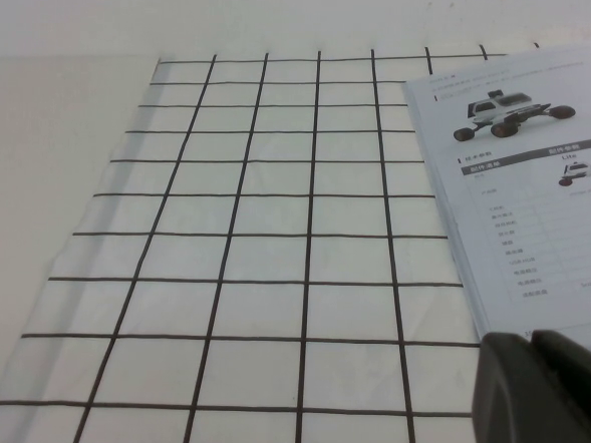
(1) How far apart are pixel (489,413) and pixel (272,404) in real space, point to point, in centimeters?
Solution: My estimate is 18.5 centimeters.
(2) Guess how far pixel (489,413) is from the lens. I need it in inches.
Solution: 4.1 inches, roughly.
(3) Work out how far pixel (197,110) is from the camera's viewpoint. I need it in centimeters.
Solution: Pixel (197,110) sits about 48.4 centimeters away.
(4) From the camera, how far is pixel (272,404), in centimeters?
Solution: Somewhere near 27.6 centimeters.
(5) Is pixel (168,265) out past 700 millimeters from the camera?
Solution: No
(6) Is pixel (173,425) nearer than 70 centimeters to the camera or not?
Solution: Yes
